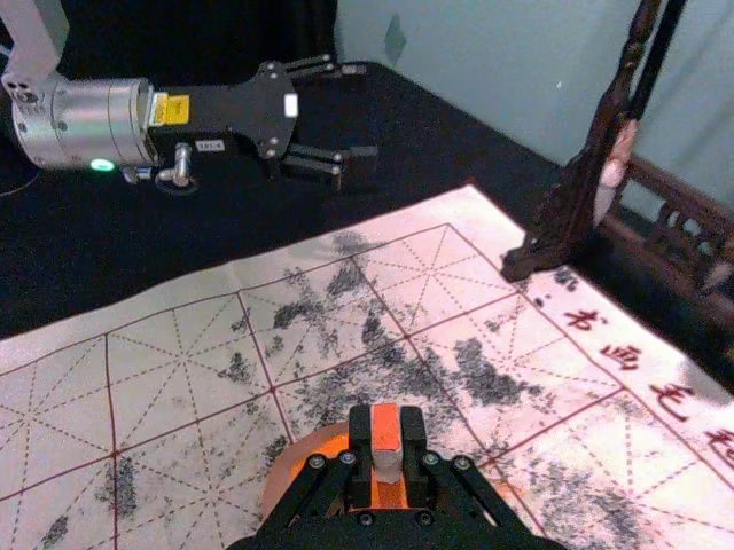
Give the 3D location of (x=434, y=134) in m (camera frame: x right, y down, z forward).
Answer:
(0.084, -0.169, 0.542)

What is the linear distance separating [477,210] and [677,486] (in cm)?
26.2

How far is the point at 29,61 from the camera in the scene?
0.786 feet

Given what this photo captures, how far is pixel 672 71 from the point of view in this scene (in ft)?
1.149

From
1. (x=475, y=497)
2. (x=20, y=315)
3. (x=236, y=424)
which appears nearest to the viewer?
(x=475, y=497)

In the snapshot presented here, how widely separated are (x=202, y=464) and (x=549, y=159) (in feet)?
1.439

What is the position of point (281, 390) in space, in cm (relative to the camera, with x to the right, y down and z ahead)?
(-5.3, 7.4, 29.1)

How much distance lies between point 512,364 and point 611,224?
11.7 centimetres

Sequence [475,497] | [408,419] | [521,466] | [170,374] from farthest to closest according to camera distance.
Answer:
[170,374], [521,466], [408,419], [475,497]

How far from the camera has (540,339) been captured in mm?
311

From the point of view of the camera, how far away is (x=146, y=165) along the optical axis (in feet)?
0.993

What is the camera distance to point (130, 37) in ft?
2.493

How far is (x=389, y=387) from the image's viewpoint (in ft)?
0.952

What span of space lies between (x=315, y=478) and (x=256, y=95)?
0.823 ft

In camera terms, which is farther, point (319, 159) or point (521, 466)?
point (319, 159)

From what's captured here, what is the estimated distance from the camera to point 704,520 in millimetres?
221

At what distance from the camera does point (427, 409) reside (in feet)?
0.907

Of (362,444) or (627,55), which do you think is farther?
(627,55)

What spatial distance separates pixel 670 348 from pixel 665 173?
0.116 m

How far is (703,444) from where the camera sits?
0.814ft

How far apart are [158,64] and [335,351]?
0.741 metres

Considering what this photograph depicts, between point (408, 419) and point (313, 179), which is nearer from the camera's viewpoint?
point (408, 419)

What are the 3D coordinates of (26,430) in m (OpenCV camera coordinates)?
(-0.210, 0.097, 0.279)
